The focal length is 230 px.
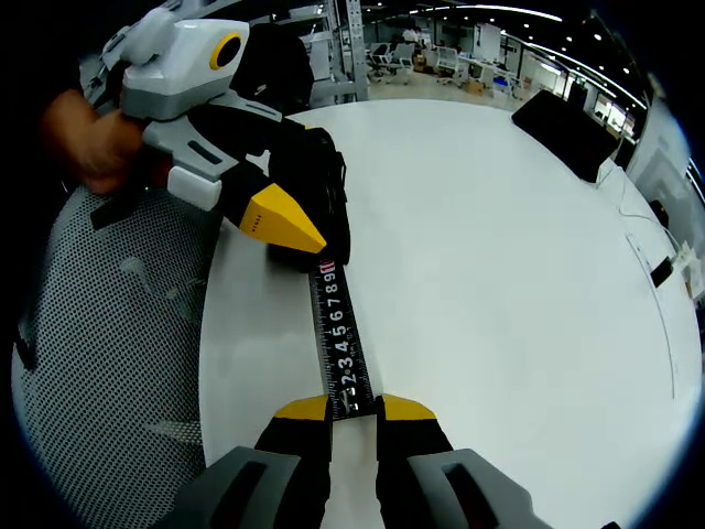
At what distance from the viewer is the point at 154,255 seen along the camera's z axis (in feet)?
0.52

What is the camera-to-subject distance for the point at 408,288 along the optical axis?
15.9 cm

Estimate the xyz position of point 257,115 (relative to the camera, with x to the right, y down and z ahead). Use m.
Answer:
(-0.081, -0.138, 0.148)

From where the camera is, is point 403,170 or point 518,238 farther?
point 403,170

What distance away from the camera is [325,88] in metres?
0.69

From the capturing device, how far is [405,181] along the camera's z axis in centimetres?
21.9

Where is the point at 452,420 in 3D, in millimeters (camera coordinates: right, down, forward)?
(58, 84, 112)

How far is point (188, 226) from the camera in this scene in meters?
0.20

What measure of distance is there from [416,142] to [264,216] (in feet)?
0.81

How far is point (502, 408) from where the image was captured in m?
0.11

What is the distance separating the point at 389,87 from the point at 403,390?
337.0 cm

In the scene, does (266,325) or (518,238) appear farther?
(518,238)

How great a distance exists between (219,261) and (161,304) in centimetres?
7.0

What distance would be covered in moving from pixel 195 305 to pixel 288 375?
12.2 cm

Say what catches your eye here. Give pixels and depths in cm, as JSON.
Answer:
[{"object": "blade", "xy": [333, 330], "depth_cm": 12.6}]

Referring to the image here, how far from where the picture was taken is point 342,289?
13.8 centimetres

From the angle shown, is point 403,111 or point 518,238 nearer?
point 518,238

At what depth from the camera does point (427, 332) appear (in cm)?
14.2
